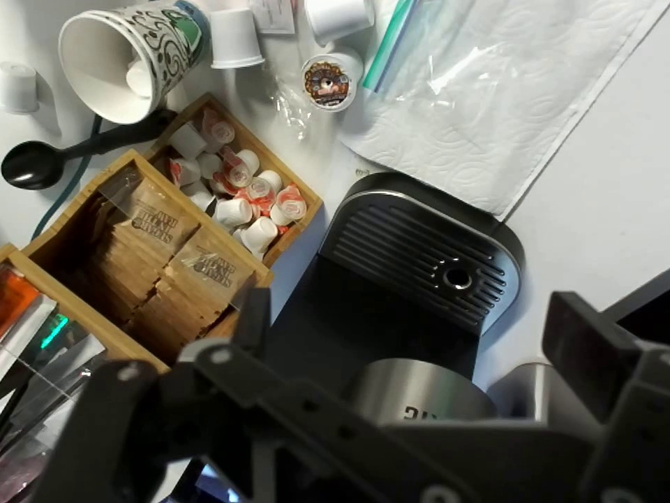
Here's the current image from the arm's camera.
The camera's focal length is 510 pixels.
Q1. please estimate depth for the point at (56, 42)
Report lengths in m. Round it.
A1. 0.56

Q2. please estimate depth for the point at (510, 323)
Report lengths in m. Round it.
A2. 0.59

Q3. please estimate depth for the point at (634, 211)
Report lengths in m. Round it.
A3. 0.46

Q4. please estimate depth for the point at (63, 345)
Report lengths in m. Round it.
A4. 0.36

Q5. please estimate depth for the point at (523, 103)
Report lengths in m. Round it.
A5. 0.43

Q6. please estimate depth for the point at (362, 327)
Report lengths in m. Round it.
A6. 0.52

